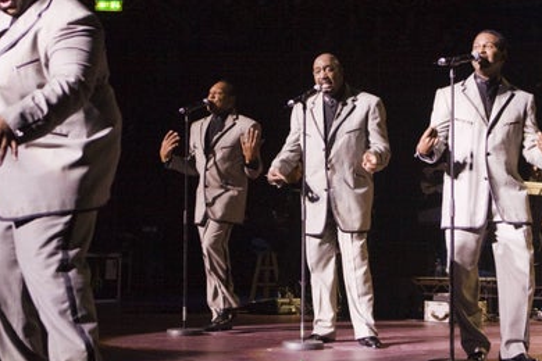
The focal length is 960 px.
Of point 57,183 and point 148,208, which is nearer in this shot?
point 57,183

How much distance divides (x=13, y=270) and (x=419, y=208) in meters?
10.2

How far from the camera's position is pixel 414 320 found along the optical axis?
884 cm

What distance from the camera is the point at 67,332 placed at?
333cm

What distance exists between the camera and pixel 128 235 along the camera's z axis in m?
13.8

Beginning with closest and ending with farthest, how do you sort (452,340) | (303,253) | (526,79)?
(452,340), (303,253), (526,79)

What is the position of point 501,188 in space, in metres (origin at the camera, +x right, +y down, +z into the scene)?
(1.17, 0.04, 4.84)

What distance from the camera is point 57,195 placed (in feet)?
11.0

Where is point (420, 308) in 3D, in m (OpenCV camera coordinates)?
(1.58, 1.36, 10.13)

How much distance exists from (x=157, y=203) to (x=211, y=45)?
8.30ft

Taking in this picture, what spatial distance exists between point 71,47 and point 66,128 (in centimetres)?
29

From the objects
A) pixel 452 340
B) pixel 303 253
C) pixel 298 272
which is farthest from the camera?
pixel 298 272

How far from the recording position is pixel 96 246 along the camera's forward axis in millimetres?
13676

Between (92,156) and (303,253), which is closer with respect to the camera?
(92,156)

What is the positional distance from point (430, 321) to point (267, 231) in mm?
5341

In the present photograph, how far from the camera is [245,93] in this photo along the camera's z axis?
14.3 meters

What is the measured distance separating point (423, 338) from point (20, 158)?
12.9 ft

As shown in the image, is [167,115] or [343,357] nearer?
[343,357]

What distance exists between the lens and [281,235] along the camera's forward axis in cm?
1255

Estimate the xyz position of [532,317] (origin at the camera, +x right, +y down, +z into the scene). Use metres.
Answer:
(2.51, 1.32, 9.11)

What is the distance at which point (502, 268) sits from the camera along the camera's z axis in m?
4.92

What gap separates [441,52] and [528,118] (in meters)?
8.80

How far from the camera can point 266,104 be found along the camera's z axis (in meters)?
14.3
